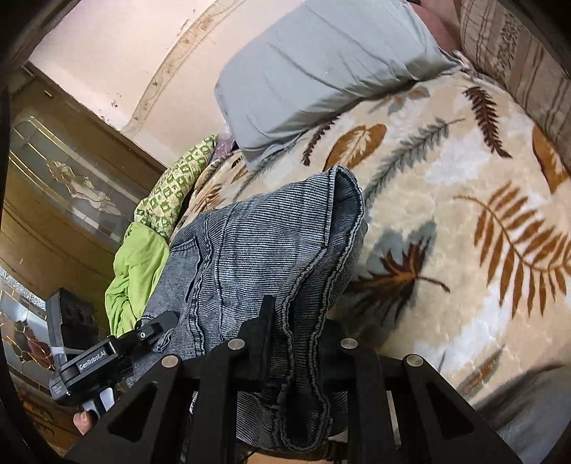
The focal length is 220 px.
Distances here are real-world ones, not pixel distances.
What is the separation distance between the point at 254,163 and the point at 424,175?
0.496m

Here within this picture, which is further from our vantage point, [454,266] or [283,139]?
[283,139]

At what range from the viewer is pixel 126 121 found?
0.924m

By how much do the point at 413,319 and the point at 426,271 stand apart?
5.4 cm

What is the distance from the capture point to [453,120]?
250mm

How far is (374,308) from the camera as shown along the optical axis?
8.64 inches

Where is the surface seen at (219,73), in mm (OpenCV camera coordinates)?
(-317, -778, 742)

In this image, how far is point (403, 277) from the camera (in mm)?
214

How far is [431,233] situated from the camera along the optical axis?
0.213 m

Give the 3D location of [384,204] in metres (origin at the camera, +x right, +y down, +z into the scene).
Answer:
(0.135, -0.055, 0.281)

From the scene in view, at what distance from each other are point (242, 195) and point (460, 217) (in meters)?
0.519

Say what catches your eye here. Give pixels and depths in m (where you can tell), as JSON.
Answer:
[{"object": "denim", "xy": [249, 250]}, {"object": "green cloth", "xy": [139, 271], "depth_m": 0.592}]

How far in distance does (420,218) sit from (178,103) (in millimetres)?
1217

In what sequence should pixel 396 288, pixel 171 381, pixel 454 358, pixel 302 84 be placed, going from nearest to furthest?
pixel 171 381 → pixel 454 358 → pixel 396 288 → pixel 302 84

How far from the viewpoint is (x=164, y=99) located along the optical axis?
33.18 inches

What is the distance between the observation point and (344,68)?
0.374m

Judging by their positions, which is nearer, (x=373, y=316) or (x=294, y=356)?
(x=294, y=356)

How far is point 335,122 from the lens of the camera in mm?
474
